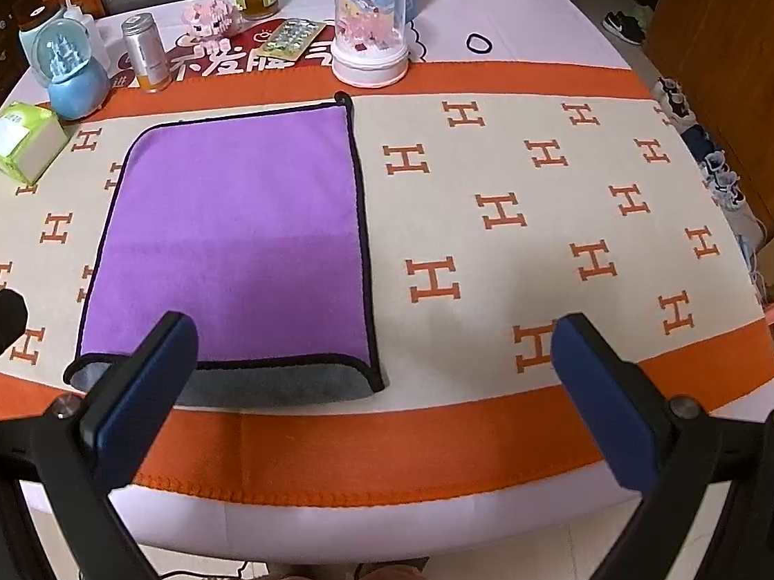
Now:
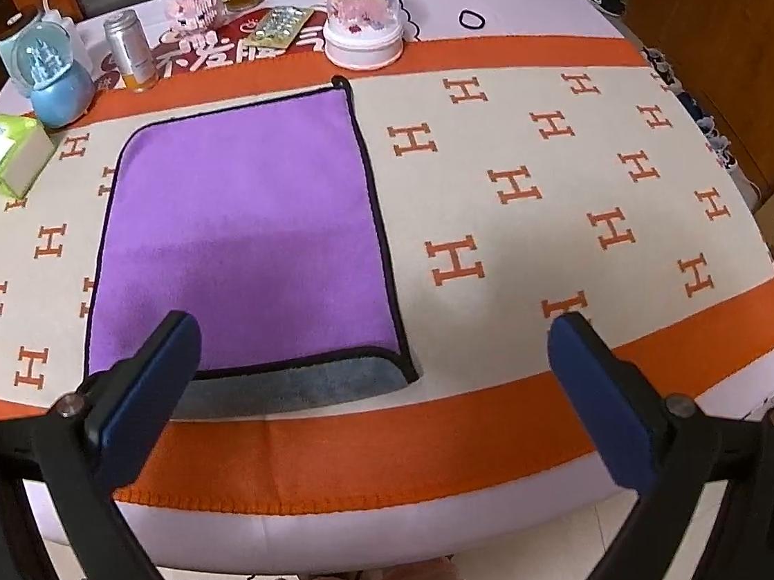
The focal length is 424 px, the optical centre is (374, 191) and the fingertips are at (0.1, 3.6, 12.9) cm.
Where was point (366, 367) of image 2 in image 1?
[334, 373]
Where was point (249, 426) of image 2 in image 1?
[224, 417]
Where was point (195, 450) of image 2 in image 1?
[173, 435]
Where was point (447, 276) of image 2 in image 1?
[424, 294]
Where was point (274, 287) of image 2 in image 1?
[260, 289]
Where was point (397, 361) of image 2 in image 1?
[364, 370]
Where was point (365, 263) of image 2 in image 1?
[346, 274]
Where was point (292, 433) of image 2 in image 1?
[265, 428]
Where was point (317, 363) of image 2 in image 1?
[290, 364]
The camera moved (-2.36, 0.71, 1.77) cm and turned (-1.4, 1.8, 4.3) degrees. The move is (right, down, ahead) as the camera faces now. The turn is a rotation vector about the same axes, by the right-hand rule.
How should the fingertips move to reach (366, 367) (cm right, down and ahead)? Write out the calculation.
Same point in image 1: (334, 373)
Lens distortion: small
With the camera's turn undone = (334, 373) rotated by (1.4, -1.8, -4.3) degrees = (334, 364)
Shift in x = 334 - 366 = -32 px
Pixels from centre = 334 - 374 = -40 px
Depth = (focal length * move right - pixels from centre * move ahead) / shift = (424 * (-2.36) - (-40) * 1.77) / (-32) = (-1000.64 - (-70.8)) / (-32) = -929.84 / (-32) = 29.1 cm
Right of the camera ≈ -0.6 cm
Down from the camera ≈ 12.8 cm
Offset = (right, down, depth) - fingertips = (-0.6, 12.8, 29.1) - (0.1, 3.6, 12.9) = (-0.7, 9.2, 16.2) cm
Between the fingers? no
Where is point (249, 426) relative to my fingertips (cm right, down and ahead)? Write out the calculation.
Same point in image 1: (224, 417)
Lens distortion: too large to triangulate
Depth by eye ≈ 28.4 cm
Right of the camera ≈ -9.8 cm
Down from the camera ≈ 18.3 cm
Offset = (right, down, depth) - fingertips = (-9.8, 18.3, 28.4) - (0.1, 3.6, 12.9) = (-9.9, 14.7, 15.5) cm
Between the fingers? no
